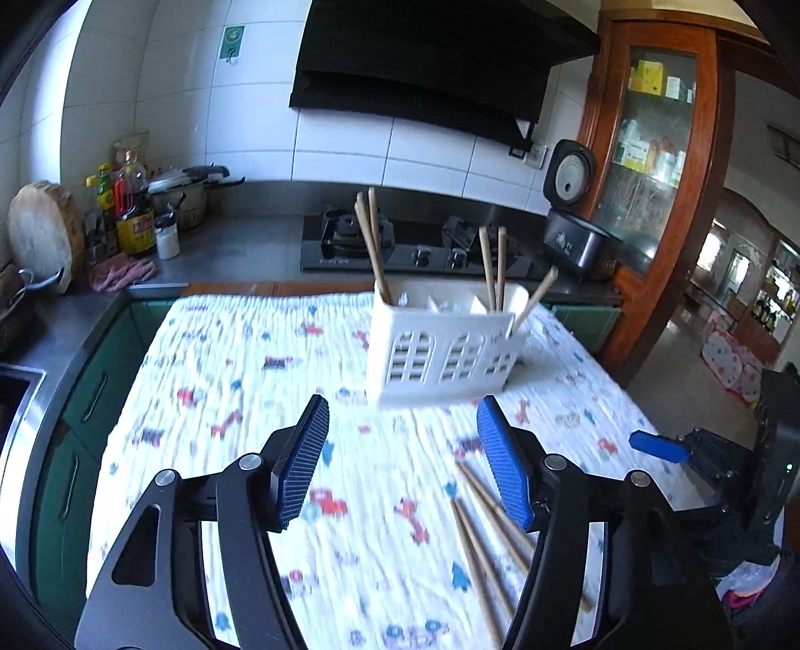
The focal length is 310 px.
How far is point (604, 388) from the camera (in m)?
0.46
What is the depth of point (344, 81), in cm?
74.8
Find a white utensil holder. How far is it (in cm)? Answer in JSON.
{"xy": [440, 348], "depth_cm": 32.8}
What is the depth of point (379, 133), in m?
0.93
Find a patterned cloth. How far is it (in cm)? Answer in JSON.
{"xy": [370, 560], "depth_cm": 21.0}
